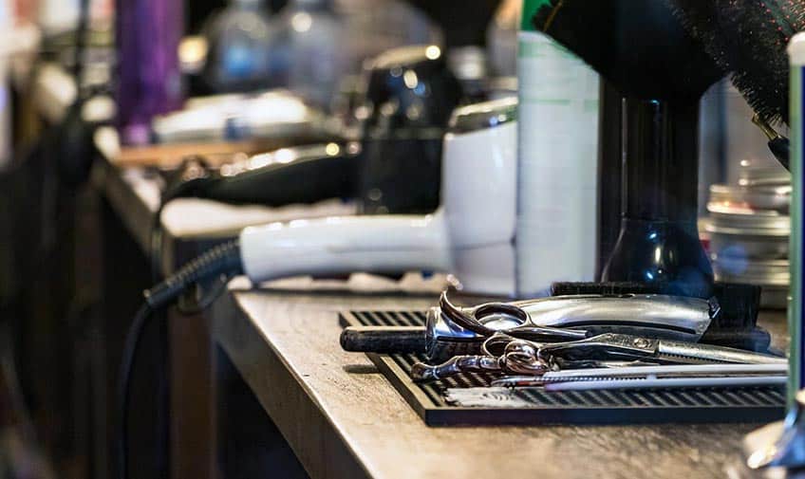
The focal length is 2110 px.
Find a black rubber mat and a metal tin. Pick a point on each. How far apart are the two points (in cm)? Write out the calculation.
Black rubber mat: at (564, 402), depth ≈ 119.7 cm
Metal tin: at (753, 196), depth ≈ 156.4 cm
Difference across the image ≈ 21.0 cm
Depth difference = 156.4 - 119.7 = 36.7 cm
Total distance = sqrt(difference across the image^2 + depth difference^2) = sqrt(21.0^2 + 36.7^2) = 42.3 cm
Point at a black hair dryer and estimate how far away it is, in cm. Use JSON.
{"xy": [405, 129], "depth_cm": 189.3}
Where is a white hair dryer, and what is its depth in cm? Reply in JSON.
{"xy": [419, 237], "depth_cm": 166.4}
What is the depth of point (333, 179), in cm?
201.3
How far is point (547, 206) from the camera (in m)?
1.553
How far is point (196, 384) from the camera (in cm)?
183.9
